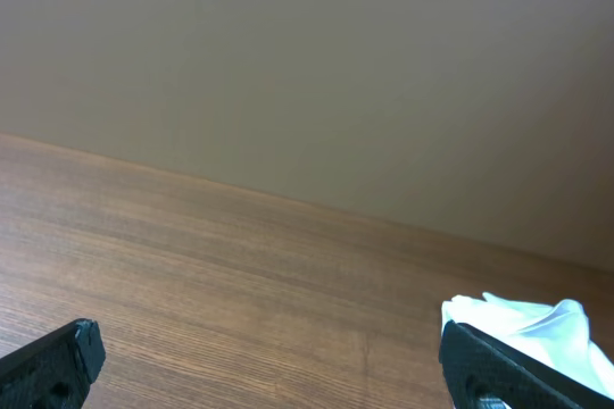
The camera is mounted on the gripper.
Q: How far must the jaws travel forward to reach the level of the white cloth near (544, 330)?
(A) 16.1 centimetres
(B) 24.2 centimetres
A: (B) 24.2 centimetres
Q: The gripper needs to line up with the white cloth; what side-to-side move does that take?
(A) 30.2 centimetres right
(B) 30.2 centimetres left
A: (A) 30.2 centimetres right
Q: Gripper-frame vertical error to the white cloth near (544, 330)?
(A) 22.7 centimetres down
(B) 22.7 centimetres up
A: (A) 22.7 centimetres down
